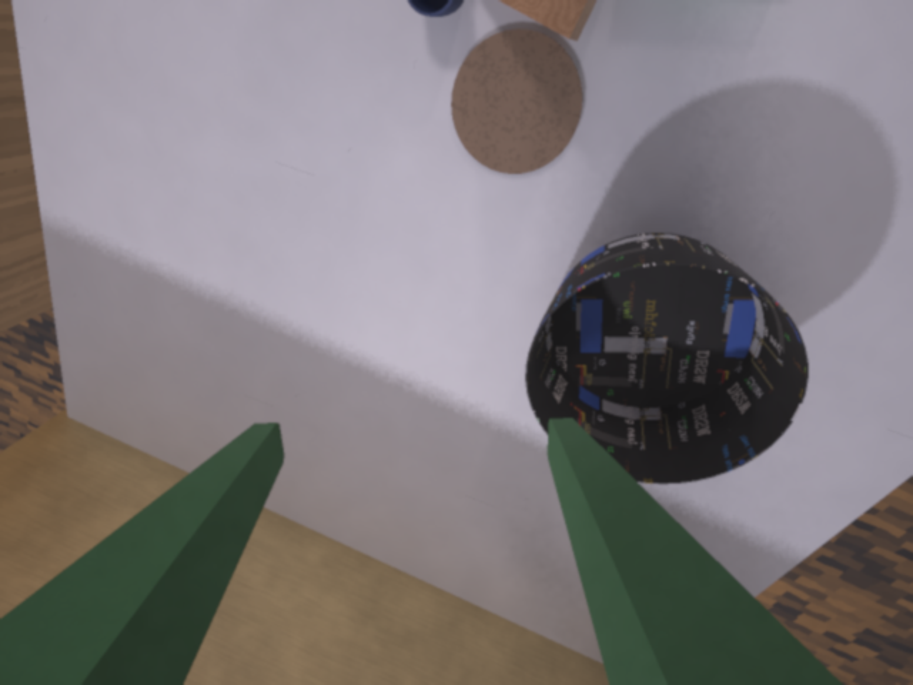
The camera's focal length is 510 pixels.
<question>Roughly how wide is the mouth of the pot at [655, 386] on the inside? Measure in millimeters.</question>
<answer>173 mm</answer>
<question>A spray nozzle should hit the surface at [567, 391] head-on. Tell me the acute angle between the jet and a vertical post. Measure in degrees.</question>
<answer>83°</answer>
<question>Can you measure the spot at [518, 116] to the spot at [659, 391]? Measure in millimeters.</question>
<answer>251 mm</answer>
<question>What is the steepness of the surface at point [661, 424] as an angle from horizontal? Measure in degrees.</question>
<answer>83°</answer>
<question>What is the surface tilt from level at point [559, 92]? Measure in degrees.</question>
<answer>0°</answer>
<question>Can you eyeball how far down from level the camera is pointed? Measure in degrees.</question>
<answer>57°</answer>
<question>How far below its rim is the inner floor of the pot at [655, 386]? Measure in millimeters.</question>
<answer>82 mm</answer>
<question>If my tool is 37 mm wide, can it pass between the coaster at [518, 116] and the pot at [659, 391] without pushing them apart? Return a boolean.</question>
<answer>true</answer>
